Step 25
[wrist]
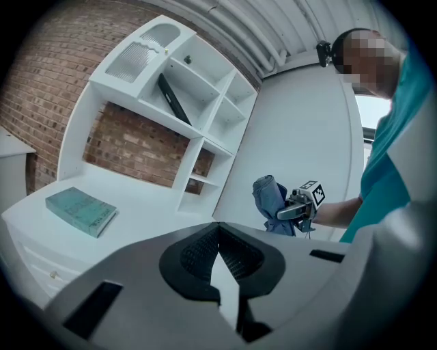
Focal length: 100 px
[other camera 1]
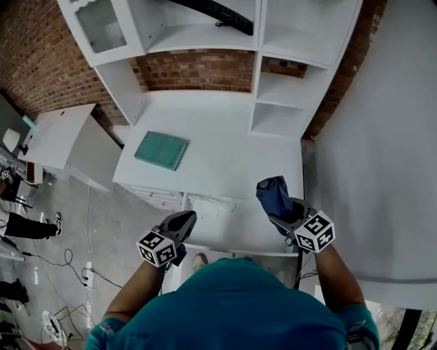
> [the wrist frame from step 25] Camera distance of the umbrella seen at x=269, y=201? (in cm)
25.2 cm
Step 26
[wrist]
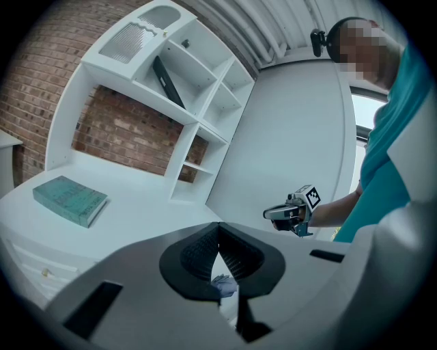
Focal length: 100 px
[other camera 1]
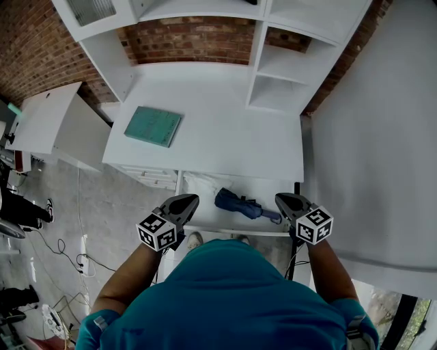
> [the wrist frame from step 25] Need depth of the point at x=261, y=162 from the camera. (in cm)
95.0 cm
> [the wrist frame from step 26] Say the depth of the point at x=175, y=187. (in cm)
81.8 cm
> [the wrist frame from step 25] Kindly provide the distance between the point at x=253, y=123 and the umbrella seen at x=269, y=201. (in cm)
119.4 cm
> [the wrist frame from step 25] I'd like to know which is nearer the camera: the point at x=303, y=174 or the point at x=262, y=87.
the point at x=303, y=174
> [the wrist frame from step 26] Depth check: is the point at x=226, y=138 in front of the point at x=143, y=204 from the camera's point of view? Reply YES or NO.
NO
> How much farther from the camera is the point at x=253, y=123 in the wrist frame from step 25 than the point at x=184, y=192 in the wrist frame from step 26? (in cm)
38.3 cm
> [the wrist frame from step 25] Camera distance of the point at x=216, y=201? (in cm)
76.4 cm
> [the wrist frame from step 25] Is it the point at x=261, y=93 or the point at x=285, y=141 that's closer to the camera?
the point at x=285, y=141
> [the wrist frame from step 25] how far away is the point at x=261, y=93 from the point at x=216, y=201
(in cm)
157.3 cm
